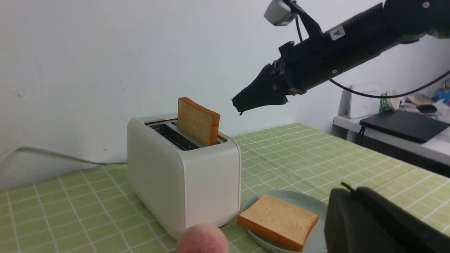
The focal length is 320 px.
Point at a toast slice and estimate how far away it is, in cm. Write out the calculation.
Pixel: (282, 222)
Endpoints: (250, 207), (308, 235)
Span in pixels = √((308 - 250)² + (235 - 207)²) = 64 px
Real span ≈ 11.4 cm
Depth = focal length × real span / span in pixels = 320 × 11.4 / 64 = 57.0 cm
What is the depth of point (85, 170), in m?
0.77
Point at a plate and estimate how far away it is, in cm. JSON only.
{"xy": [299, 199], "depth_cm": 68.1}
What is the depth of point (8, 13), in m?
0.61
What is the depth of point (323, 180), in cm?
81.5
